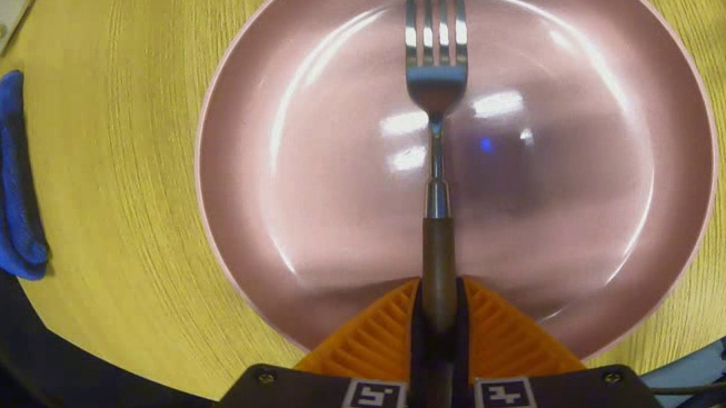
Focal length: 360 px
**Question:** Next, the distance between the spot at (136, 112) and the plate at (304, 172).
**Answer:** It comes to 4.6 inches.

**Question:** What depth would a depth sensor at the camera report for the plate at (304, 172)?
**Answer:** I'd estimate 5.9 inches.

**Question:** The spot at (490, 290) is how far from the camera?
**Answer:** About 5.5 inches from the camera.

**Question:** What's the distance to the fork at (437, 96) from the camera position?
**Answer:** 4.9 inches.

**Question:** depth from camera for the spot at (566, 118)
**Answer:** About 4.7 inches.

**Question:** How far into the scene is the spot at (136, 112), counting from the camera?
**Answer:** Somewhere near 6.9 inches.

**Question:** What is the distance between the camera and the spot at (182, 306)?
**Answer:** Its depth is about 7.6 inches.

